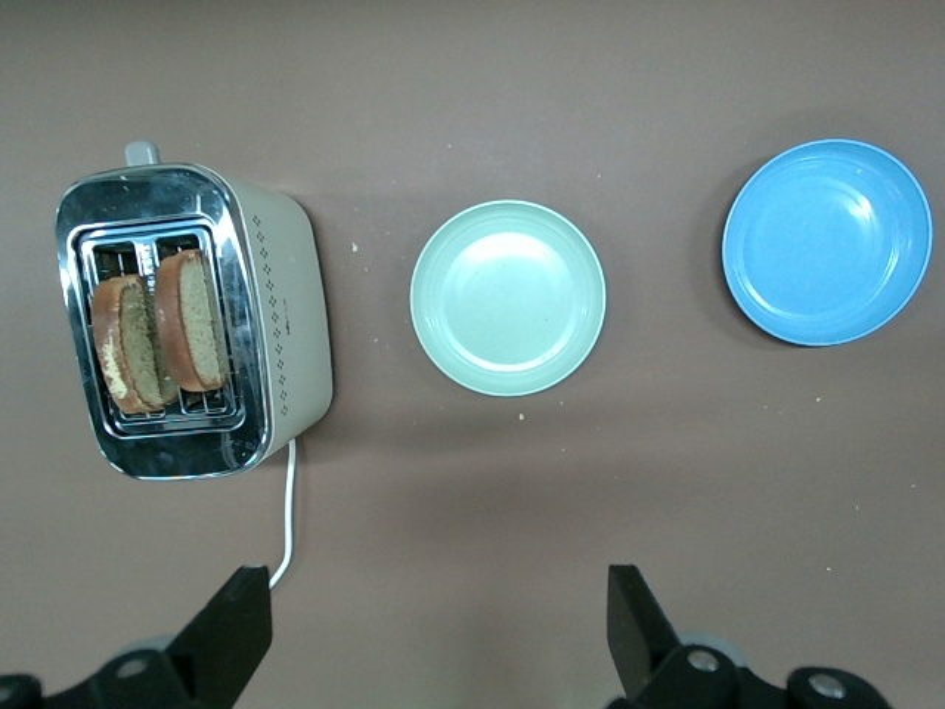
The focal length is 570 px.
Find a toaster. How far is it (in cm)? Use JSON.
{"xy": [123, 220], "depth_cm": 43.5}
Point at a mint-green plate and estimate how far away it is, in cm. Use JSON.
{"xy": [507, 288], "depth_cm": 59.9}
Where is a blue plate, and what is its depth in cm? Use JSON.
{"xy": [829, 228], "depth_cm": 56.5}
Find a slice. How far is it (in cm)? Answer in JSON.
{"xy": [188, 316], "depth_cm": 40.8}
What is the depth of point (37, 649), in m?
0.713
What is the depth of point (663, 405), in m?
0.612
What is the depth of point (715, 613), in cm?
64.5
